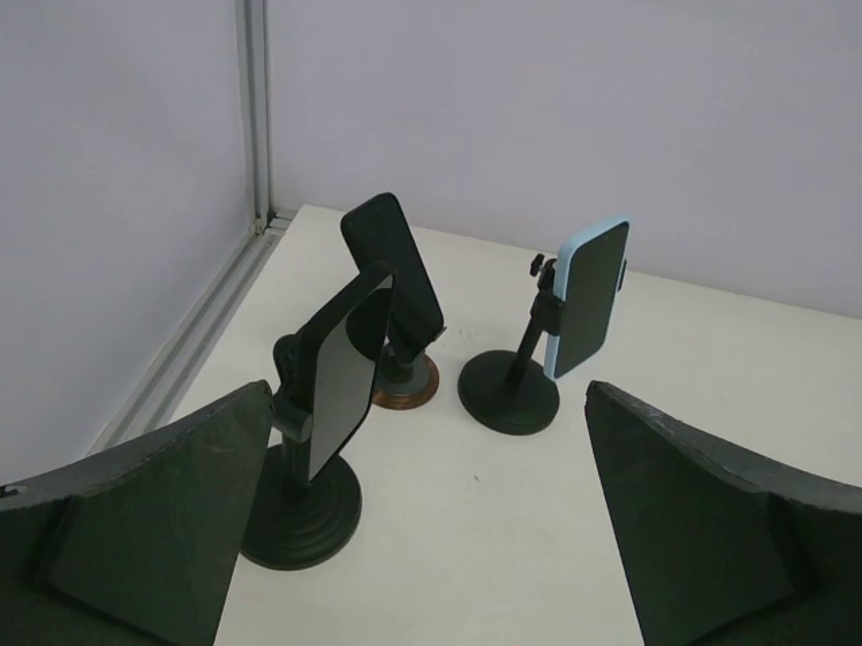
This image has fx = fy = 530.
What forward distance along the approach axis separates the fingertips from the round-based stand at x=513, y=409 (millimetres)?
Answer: 203
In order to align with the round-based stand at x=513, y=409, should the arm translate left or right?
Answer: right
